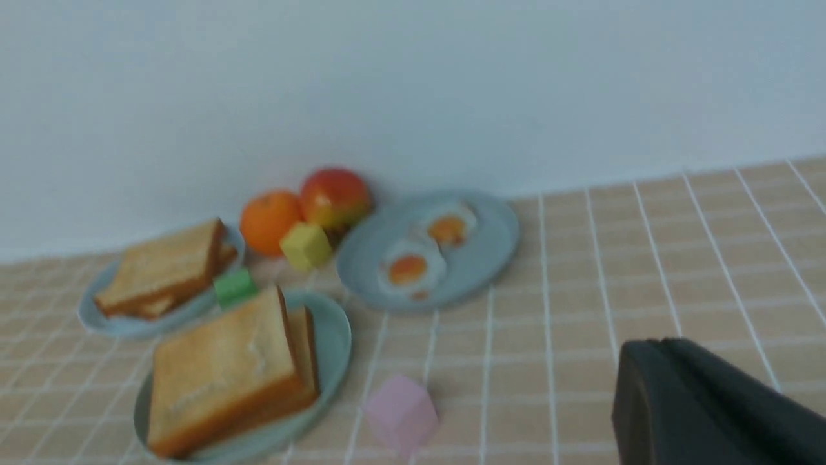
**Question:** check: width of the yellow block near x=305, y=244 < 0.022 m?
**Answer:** No

